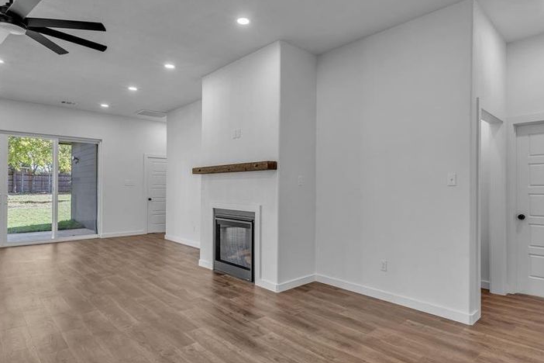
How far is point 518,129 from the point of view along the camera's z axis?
372 cm

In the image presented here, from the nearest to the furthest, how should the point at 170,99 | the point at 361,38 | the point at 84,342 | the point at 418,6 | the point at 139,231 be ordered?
the point at 84,342 < the point at 418,6 < the point at 361,38 < the point at 170,99 < the point at 139,231

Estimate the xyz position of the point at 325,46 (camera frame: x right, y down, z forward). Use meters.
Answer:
(0.68, -1.71, 4.04)

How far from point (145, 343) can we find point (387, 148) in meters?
2.98

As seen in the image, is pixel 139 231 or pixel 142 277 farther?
pixel 139 231

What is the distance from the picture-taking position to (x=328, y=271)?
407cm

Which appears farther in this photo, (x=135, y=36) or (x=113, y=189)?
(x=113, y=189)

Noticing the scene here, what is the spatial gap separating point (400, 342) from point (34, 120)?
787 centimetres

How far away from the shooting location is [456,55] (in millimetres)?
3002

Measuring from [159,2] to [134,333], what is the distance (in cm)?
305

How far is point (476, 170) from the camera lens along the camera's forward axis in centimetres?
296

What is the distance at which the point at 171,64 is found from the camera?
188 inches

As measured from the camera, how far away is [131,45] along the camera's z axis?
412 centimetres

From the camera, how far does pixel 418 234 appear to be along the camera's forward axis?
3.25m

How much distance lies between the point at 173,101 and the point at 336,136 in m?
4.13

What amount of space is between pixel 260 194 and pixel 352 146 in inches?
50.4

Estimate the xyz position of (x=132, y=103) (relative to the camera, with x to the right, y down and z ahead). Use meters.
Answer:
(-3.00, -1.67, 6.97)

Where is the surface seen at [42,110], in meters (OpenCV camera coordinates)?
(-4.91, -1.52, 7.00)

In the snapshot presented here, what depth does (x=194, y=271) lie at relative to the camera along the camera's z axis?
475 centimetres

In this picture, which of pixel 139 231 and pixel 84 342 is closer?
pixel 84 342

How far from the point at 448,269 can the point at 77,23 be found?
3994 mm

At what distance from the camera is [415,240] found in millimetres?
3263

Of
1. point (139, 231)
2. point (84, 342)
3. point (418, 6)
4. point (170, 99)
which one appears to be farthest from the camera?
point (139, 231)
